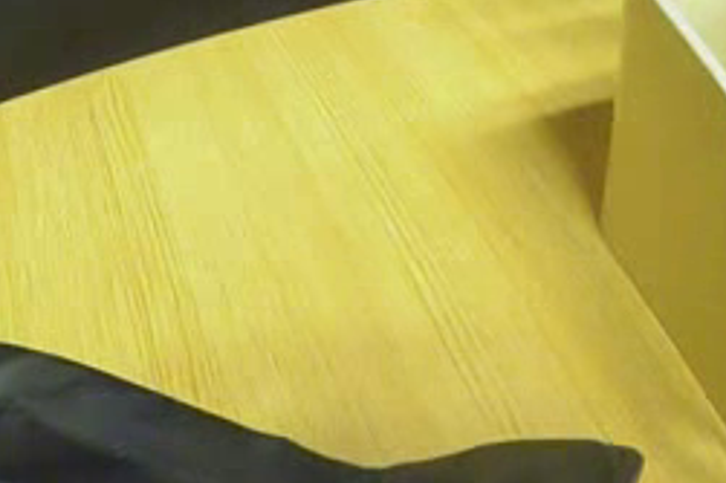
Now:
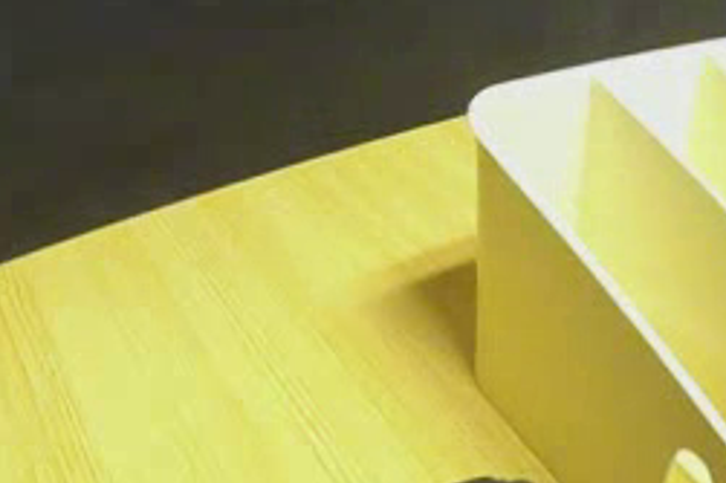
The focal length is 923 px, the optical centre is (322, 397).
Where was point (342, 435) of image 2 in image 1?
[449, 275]
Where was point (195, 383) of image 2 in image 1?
[298, 211]
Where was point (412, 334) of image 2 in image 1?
[535, 170]
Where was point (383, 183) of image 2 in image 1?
[518, 10]
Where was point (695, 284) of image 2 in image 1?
out of view
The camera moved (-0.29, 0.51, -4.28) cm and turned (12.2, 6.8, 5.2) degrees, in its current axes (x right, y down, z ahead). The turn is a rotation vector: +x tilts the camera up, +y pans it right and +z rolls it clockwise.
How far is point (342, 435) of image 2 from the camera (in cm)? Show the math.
In image 1: (449, 275)
Lens distortion: too large to triangulate
Estimated depth ≈ 53.8 cm
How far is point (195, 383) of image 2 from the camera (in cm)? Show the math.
In image 1: (298, 211)
Lens distortion: too large to triangulate
Estimated depth ≈ 57.6 cm
